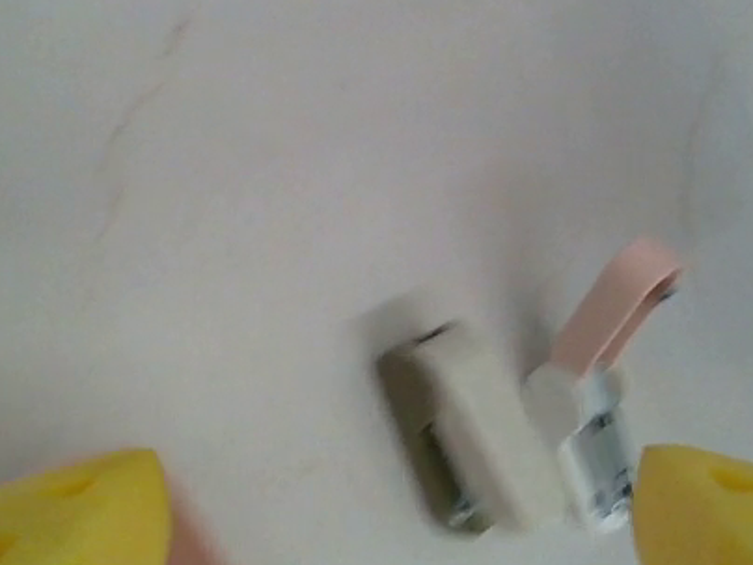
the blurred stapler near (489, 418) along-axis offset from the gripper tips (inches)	3.9
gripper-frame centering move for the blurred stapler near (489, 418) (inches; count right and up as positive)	[+1.1, -3.0]
